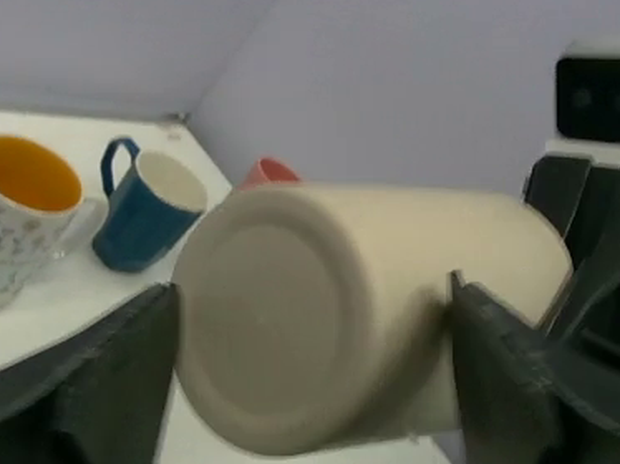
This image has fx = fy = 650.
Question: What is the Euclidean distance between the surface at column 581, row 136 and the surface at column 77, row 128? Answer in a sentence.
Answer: Measured point to point, the surface at column 581, row 136 and the surface at column 77, row 128 are 66.1 cm apart.

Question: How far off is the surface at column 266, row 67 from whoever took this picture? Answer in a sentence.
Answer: From the viewpoint of this photo, the surface at column 266, row 67 is 95.5 cm away.

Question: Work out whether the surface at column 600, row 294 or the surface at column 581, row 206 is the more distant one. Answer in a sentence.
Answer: Checking the surface at column 600, row 294 against the surface at column 581, row 206, the farther from the camera turns out to be the surface at column 581, row 206.

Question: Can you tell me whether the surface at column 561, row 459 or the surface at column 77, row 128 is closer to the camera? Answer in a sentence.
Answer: Comparing the surface at column 561, row 459 and the surface at column 77, row 128, the smaller distance from the camera belongs to the surface at column 561, row 459.

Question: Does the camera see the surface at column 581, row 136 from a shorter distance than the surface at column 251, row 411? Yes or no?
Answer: No.

